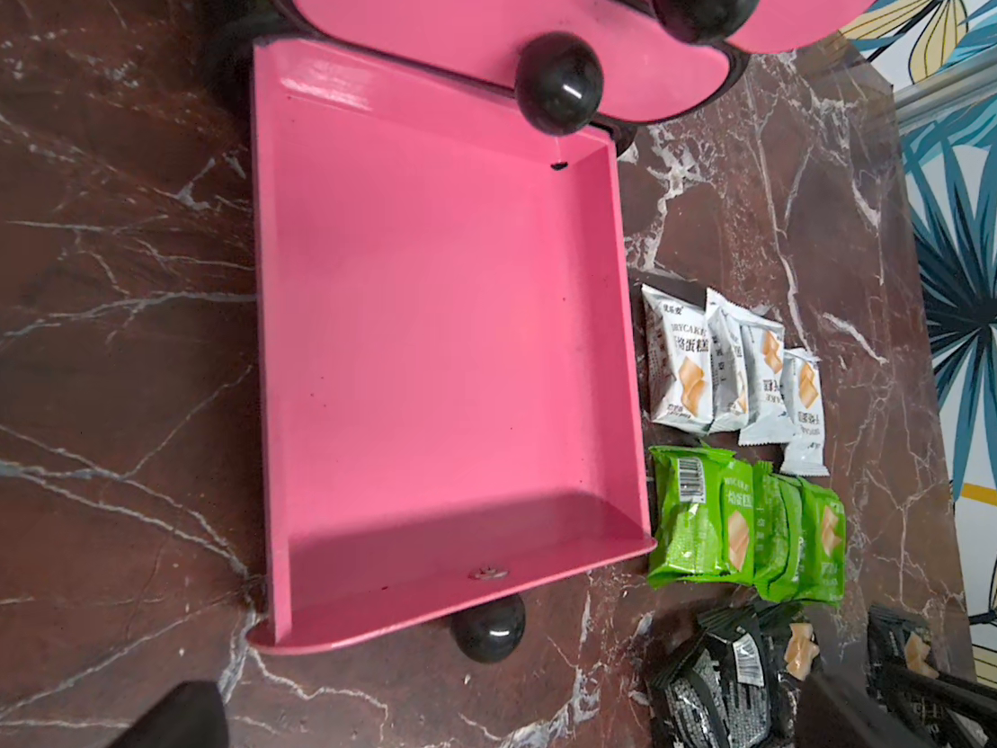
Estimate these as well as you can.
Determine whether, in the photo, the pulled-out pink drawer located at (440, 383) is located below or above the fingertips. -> The pulled-out pink drawer located at (440, 383) appears above the fingertips in the photo.
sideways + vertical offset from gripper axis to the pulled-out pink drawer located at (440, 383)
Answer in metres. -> It's 0.03 metres to the left and 0.04 metres down.
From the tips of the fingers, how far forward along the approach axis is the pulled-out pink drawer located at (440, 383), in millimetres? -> About 164 millimetres.
